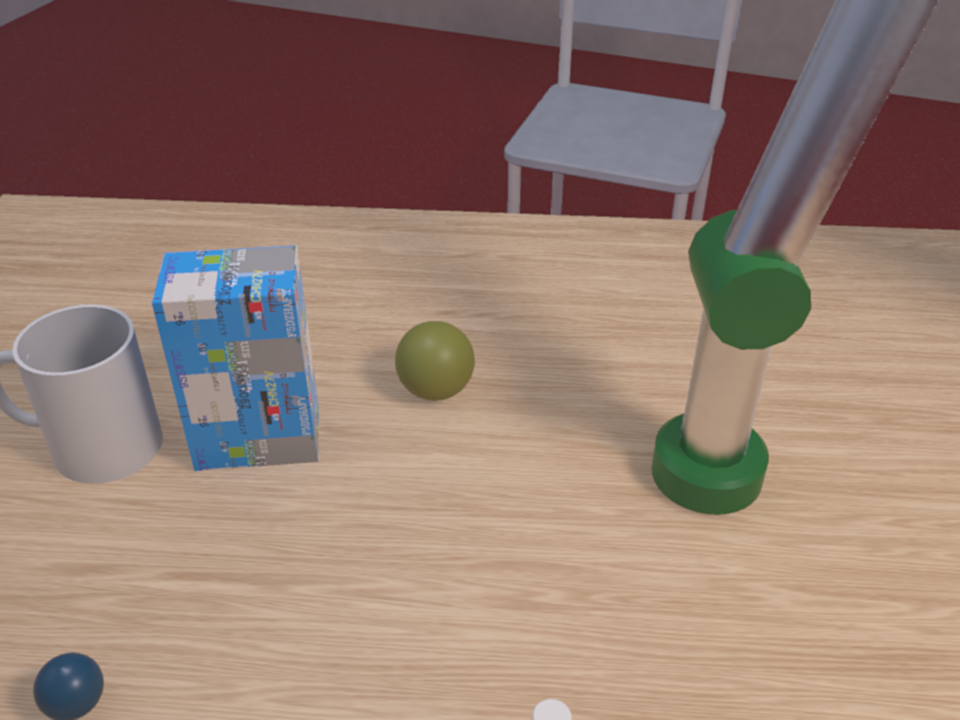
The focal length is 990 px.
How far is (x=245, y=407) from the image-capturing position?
0.733 metres

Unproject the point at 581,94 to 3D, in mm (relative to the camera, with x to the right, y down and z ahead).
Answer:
(251, -656, 2437)

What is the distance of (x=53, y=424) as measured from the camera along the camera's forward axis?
0.723 metres

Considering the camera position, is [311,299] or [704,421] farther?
[311,299]

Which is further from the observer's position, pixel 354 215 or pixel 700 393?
pixel 354 215

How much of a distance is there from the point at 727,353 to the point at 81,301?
0.618 meters

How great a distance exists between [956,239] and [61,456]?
88.8cm

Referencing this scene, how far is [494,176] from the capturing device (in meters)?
3.060

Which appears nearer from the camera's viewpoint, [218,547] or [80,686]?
[80,686]

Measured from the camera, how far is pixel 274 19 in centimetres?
410.1

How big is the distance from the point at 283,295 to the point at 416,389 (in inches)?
6.61

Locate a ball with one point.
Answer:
[434,360]

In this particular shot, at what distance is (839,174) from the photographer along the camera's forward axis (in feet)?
1.894

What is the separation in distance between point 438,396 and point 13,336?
1.334 feet

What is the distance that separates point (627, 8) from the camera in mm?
2311

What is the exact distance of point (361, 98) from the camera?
3.501m

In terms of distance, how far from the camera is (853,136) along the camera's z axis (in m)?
0.559

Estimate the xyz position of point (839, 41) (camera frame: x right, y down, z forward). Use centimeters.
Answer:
(19.5, -17.3, 53.5)
